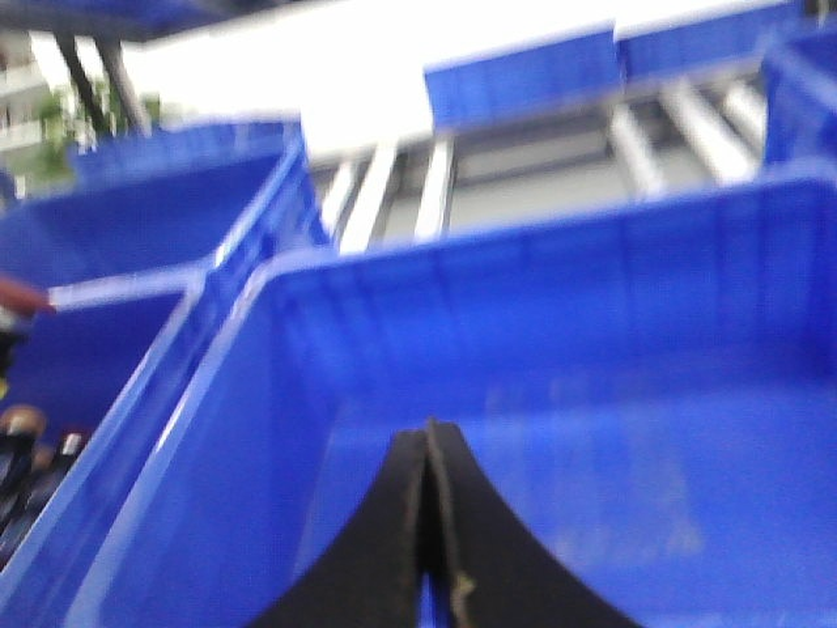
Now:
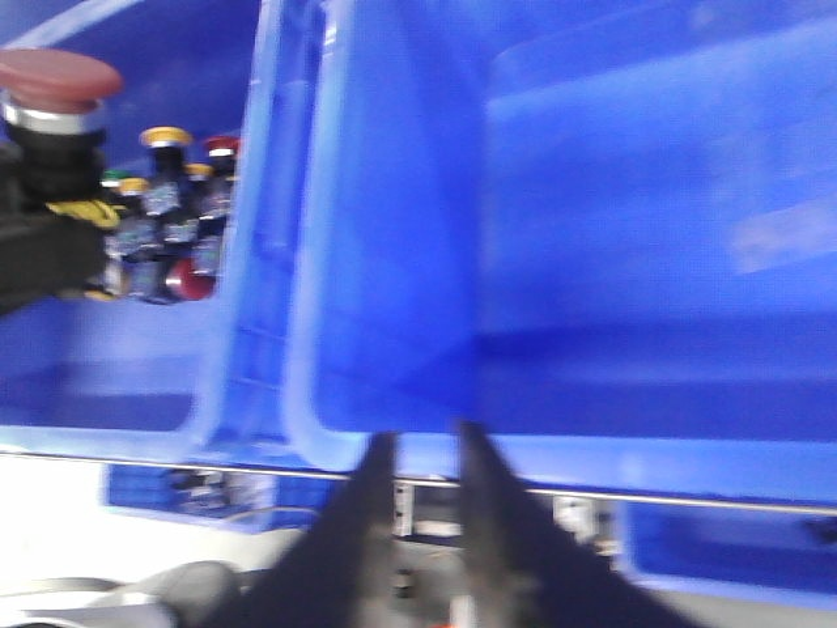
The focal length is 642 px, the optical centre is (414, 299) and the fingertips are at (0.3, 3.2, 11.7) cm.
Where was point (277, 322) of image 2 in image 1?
[83, 559]
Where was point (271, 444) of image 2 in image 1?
out of view
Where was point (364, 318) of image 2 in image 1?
[170, 568]
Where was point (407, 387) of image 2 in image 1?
out of view
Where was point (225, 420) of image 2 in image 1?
out of view
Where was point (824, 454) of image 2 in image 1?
out of view
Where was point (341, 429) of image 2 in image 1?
out of view
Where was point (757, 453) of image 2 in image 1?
out of view
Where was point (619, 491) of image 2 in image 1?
out of view
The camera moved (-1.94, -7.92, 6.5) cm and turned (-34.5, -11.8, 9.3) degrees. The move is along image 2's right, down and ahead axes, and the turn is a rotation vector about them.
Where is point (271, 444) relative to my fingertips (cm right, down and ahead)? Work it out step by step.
Same point in image 1: out of view, so can't triangulate
Depth by eye ≈ 32.2 cm
Right of the camera = (x − centre x) × depth / focal length = (271 − 414) × 32.2 / 642 = -7.2 cm
Down from the camera = (y − centre y) × depth / focal length = (444 − 299) × 32.2 / 642 = 7.3 cm
From the fingertips = (right, down, depth) − fingertips = (-7.2, 7.3, 32.2) − (0.3, 3.2, 11.7) = (-7.5, 4.1, 20.5) cm
Between the fingers? no
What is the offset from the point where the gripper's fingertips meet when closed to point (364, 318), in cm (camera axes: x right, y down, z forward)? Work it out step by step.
Same point in image 1: (170, 568)
Lens distortion: small
Corrected for the turn = (170, 568) rotated by (34.5, 11.8, -9.3) degrees = (337, 184)
Shift in y = 184 − 318 = -134 px
Pixels from centre = 184 − 299 = -115 px
Depth = (focal length × move down − pixels from centre × move ahead) / shift = (642 × (-7.92) − (-115) × 6.5) / (-134) = (-5084.64 − (-747.5)) / (-134) = -4337.14 / (-134) = 32.4 cm
Right of the camera = (x − centre x) × depth / focal length = (364 − 414) × 32.4 / 642 = -2.5 cm
Down from the camera = (y − centre y) × depth / focal length = (318 − 299) × 32.4 / 642 = 1.0 cm
From the fingertips = (right, down, depth) − fingertips = (-2.5, 1.0, 32.4) − (0.3, 3.2, 11.7) = (-2.8, -2.2, 20.7) cm
Between the fingers? no
